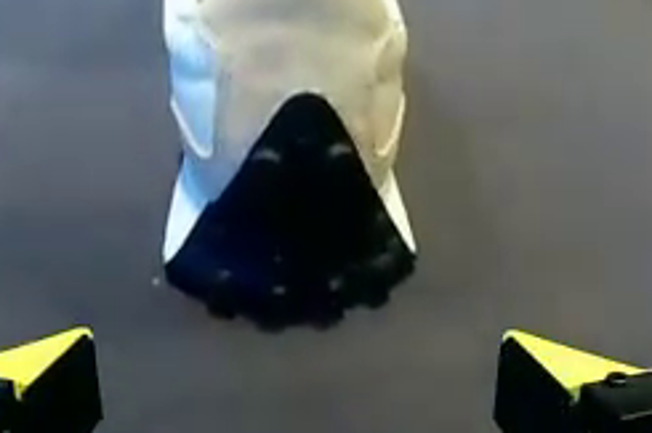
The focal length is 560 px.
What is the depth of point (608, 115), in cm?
29.9
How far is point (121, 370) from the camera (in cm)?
16.9
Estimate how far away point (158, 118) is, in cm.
27.9
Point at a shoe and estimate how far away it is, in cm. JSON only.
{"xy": [283, 27], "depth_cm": 14.8}
